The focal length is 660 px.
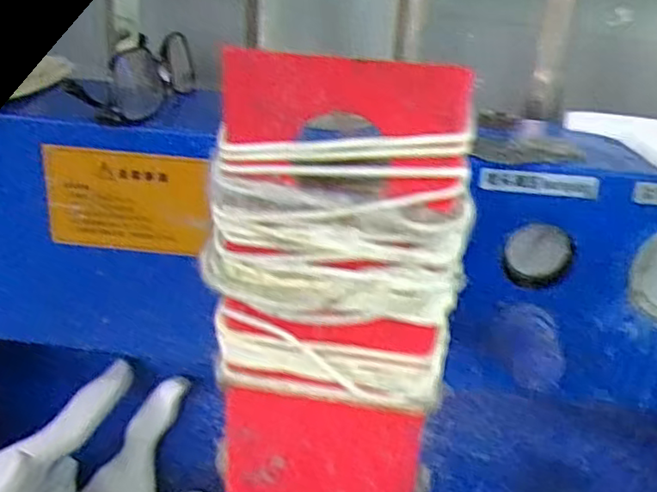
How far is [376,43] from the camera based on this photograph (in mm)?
361

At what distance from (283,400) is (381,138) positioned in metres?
0.08

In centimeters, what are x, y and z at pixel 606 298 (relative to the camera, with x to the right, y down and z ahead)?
(16.3, 3.1, 38.5)

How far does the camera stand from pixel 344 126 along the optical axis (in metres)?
0.16

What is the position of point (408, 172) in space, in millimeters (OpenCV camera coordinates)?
(20, -18, 162)

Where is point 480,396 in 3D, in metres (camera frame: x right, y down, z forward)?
(0.126, 0.126, 0.545)

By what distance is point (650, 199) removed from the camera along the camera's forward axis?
35.1 cm

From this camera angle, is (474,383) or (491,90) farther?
(491,90)

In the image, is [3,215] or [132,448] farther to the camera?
[132,448]

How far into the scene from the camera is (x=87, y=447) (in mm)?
515

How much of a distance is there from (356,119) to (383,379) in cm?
7.2

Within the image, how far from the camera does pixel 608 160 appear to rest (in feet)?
1.22

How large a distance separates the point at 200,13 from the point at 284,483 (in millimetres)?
507

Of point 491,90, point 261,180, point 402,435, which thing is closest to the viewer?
point 261,180

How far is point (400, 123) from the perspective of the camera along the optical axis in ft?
0.51

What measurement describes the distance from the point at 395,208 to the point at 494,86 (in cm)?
48.9

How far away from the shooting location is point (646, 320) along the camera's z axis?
0.38m

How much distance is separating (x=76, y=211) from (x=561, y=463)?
449mm

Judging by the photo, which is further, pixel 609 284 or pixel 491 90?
pixel 491 90

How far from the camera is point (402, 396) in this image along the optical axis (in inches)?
7.00

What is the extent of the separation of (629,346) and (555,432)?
0.643 ft

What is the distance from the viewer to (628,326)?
389 mm

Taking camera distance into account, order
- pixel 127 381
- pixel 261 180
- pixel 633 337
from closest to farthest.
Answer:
1. pixel 261 180
2. pixel 633 337
3. pixel 127 381
